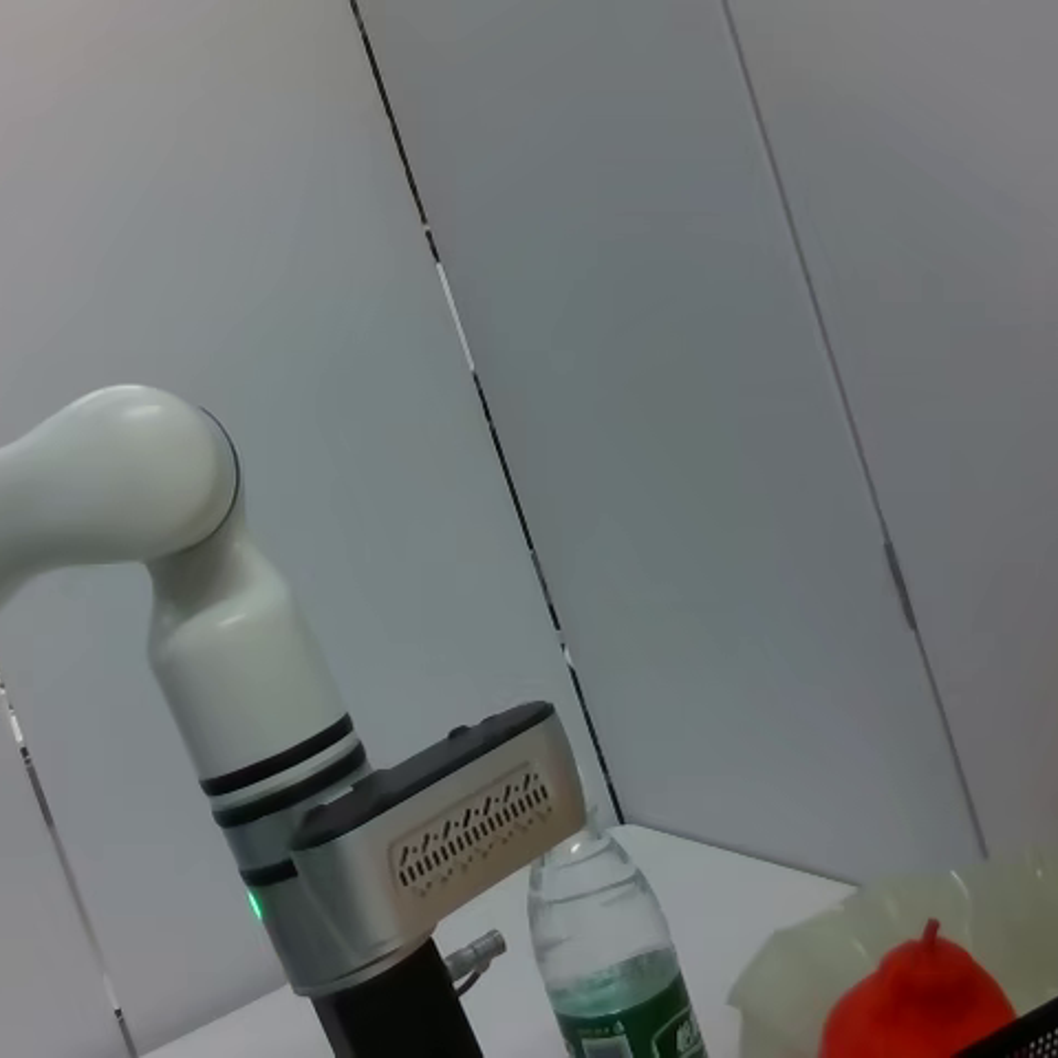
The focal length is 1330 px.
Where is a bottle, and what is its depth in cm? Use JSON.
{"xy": [600, 970], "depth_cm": 57.6}
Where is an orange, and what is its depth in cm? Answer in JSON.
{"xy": [915, 1003], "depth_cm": 54.4}
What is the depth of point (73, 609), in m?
0.925
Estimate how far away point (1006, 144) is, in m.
0.551
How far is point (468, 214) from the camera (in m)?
0.978
